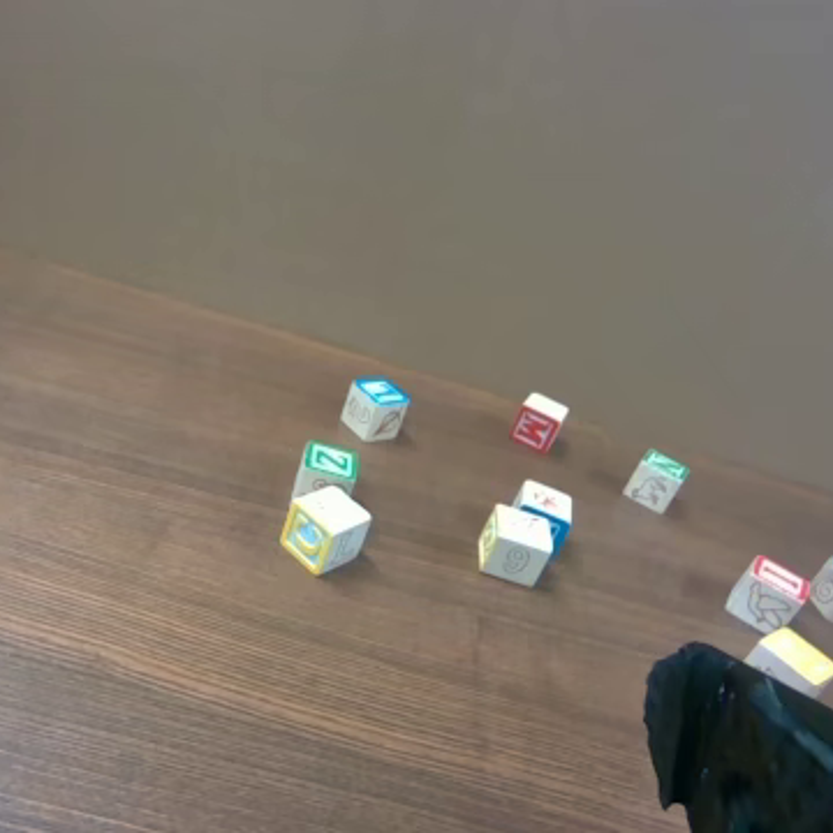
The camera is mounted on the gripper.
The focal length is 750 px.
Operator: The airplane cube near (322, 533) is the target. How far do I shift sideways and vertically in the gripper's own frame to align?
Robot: The alignment correction needed for the airplane cube near (322, 533) in the gripper frame is 8 millimeters right and 140 millimeters down.
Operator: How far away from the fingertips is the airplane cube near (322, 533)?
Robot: The fingertips are 274 millimeters from the airplane cube near (322, 533).
